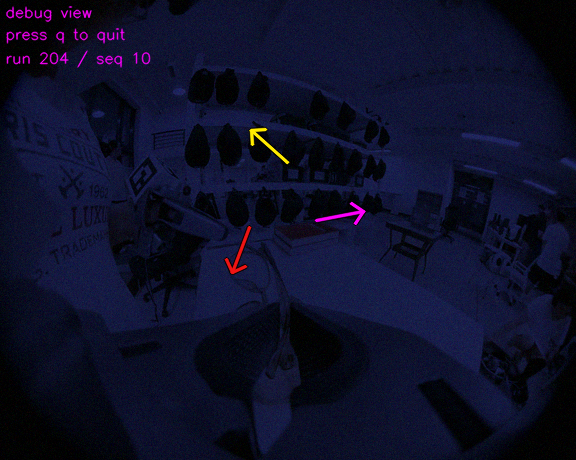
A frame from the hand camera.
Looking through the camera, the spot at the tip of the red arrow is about 0.40 m away.
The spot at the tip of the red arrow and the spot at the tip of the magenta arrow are 1.53 m apart.
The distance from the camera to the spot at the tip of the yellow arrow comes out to 0.77 m.
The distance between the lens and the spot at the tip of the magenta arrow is 1.44 m.
